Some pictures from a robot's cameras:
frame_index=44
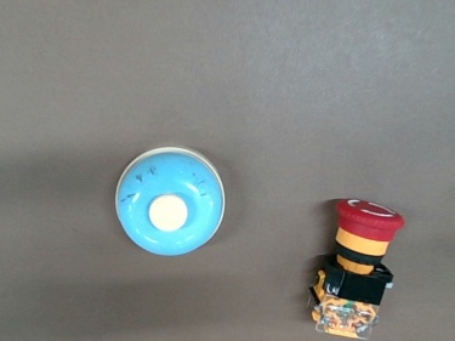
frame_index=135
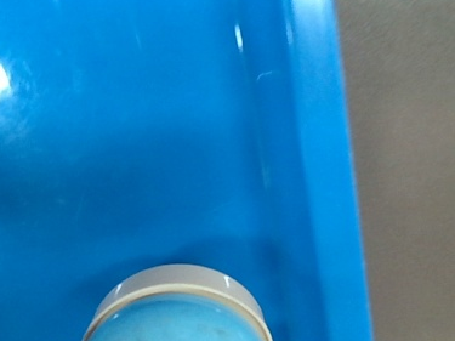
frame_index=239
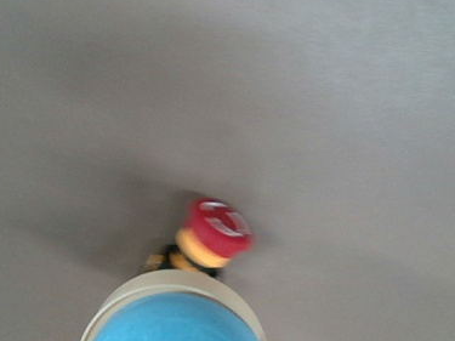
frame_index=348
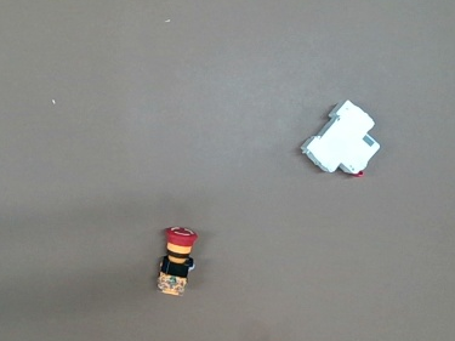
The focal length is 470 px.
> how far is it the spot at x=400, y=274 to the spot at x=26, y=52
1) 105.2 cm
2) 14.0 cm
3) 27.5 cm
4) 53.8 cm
4)
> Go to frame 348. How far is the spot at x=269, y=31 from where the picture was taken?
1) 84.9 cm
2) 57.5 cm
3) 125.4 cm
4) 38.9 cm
2)
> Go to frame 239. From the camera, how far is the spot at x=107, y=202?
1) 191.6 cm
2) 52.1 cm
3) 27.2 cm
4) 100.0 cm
3)
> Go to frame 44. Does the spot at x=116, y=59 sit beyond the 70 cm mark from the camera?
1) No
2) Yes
1)
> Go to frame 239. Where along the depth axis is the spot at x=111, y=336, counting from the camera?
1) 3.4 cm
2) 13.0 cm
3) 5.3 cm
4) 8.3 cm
2)
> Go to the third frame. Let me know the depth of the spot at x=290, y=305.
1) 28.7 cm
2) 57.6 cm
1)
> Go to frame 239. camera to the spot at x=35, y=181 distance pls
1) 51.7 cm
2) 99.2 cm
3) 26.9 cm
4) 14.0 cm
3)
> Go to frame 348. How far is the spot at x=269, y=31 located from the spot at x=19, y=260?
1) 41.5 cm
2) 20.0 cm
1)
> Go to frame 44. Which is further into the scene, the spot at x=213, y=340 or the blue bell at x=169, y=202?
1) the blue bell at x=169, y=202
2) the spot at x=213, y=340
2)
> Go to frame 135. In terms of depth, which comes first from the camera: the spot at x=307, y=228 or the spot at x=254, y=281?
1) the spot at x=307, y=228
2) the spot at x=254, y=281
1)
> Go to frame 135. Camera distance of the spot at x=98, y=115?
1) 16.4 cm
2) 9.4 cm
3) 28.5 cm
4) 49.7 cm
1)
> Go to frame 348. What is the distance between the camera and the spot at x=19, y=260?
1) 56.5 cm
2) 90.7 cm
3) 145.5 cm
1)
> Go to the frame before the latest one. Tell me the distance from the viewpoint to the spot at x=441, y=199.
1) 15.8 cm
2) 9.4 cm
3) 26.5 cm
3)
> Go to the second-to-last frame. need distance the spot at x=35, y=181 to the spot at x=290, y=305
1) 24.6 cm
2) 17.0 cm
2)
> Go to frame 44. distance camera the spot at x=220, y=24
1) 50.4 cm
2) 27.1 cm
2)
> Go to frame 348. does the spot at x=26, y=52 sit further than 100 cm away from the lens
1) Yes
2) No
2)
